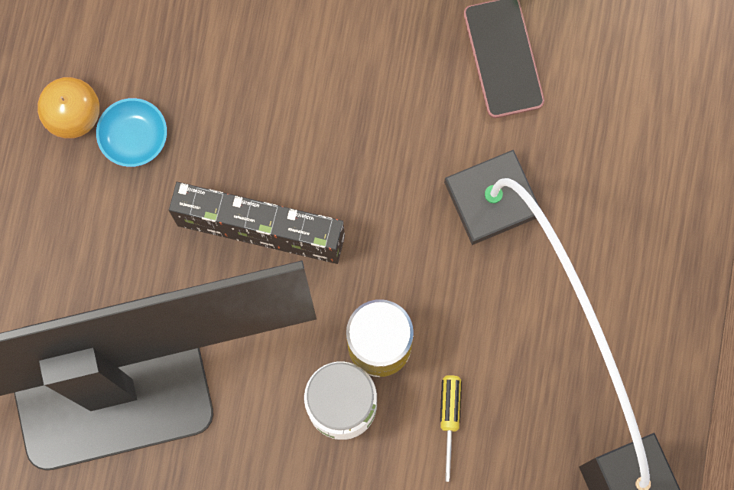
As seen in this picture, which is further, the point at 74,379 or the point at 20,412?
the point at 20,412

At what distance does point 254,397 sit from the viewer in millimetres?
1914

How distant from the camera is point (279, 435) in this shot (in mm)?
1905

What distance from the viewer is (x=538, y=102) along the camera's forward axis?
1972mm

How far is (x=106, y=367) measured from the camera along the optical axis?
171.0cm

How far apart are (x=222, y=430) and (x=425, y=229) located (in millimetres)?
335

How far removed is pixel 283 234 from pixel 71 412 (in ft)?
1.059

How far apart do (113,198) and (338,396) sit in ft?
1.248

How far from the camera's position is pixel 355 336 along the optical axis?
1.816m

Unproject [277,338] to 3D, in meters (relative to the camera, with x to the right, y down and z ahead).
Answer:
(-0.104, 0.109, 1.927)

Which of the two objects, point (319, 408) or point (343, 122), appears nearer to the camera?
point (319, 408)

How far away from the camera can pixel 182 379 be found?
190.9cm

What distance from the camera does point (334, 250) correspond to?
73.37 inches

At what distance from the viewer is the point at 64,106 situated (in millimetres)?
1916

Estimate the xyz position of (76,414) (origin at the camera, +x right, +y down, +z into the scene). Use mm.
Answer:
(-335, 195, 1901)

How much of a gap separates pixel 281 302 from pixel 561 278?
1.382 feet

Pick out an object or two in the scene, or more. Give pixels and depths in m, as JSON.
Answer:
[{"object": "can", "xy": [379, 338], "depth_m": 1.815}, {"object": "phone", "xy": [503, 57], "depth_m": 1.983}]

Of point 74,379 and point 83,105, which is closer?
point 74,379
